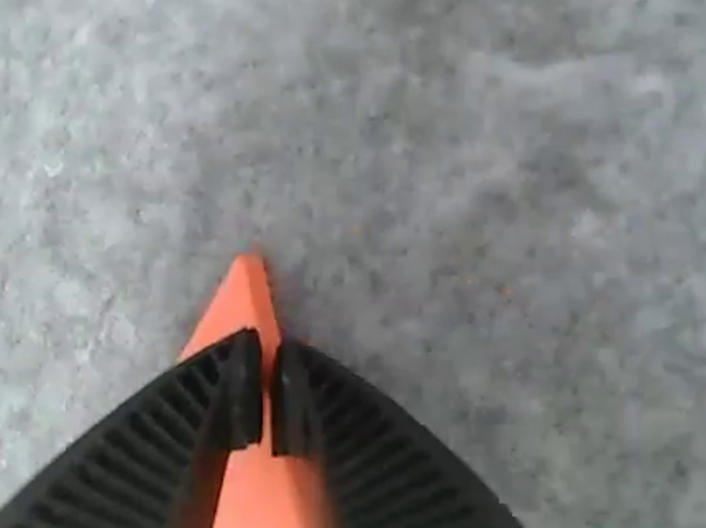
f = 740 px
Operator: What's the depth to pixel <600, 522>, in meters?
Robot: Pixel <600, 522> sits about 0.113 meters away.
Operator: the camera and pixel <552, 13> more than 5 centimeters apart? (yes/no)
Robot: yes
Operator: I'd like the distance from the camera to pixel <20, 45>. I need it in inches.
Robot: Somewhere near 5.3 inches.
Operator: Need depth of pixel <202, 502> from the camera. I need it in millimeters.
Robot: Pixel <202, 502> sits about 100 millimeters away.
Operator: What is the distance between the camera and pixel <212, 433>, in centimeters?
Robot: The camera is 10.5 centimeters from pixel <212, 433>.
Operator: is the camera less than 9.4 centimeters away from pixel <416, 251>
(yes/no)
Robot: no
